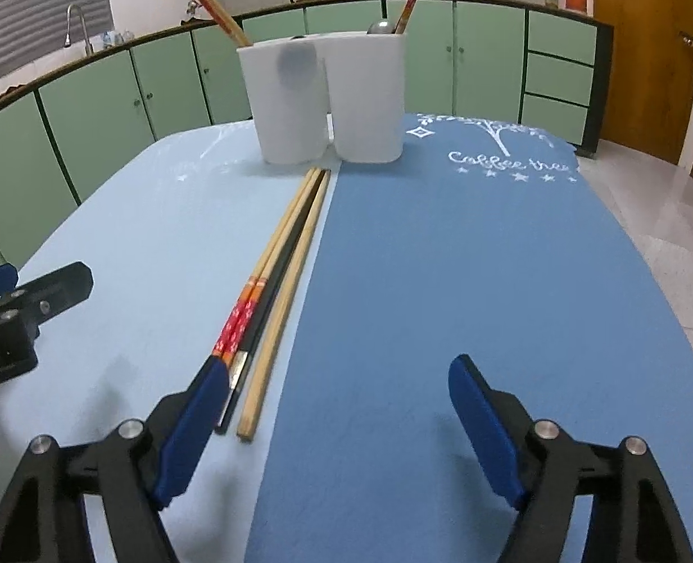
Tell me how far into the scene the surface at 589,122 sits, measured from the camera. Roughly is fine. It's 1326 millimetres away.
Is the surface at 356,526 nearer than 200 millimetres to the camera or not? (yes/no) Yes.
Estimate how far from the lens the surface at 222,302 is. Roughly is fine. 194 millimetres, roughly.
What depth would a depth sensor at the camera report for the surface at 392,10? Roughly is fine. Around 1357 millimetres.
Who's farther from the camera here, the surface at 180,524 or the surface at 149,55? It's the surface at 149,55.
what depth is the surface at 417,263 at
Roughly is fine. Close to 206 millimetres.
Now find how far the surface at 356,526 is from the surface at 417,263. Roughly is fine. My estimate is 149 millimetres.
